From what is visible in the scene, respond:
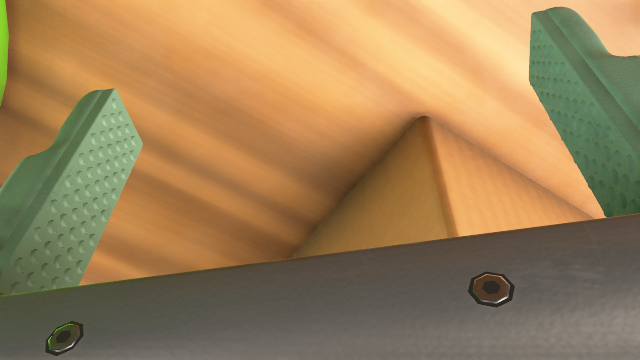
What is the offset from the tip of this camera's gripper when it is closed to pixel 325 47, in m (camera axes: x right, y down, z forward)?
(0.003, -0.044, 0.141)

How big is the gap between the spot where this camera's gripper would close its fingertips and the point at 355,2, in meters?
0.142

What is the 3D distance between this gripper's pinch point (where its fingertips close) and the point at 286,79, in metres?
0.157

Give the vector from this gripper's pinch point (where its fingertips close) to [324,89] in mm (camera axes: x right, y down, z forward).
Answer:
(3, -24, 157)

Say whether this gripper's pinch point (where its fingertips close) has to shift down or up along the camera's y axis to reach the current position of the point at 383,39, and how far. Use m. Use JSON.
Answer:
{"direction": "up", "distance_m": 0.047}

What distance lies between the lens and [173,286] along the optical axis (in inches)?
2.73

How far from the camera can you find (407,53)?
0.293 m

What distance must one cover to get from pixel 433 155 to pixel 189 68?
0.460ft

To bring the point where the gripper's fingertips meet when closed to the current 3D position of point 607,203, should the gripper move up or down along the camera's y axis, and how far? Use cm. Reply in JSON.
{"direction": "down", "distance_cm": 3.1}

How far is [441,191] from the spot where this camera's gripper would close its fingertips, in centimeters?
13.0

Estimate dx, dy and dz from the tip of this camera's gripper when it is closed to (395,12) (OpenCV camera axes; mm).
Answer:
(39, -59, 129)

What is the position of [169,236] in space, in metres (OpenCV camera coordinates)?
(-0.105, 0.039, 0.383)

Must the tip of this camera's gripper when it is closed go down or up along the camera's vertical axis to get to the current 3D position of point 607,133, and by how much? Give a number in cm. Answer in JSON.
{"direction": "down", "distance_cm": 1.8}

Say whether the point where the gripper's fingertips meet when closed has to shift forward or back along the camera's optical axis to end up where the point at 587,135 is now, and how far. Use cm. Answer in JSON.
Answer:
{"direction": "back", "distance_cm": 4.0}

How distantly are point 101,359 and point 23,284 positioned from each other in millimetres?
52

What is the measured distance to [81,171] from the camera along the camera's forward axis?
0.421 ft

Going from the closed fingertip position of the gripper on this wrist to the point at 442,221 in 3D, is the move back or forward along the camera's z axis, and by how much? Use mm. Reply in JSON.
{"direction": "forward", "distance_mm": 97}

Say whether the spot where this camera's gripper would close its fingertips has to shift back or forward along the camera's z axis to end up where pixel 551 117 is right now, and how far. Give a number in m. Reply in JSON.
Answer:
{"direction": "back", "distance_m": 0.020}

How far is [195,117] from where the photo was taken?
321 millimetres

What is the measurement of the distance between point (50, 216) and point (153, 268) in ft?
0.988
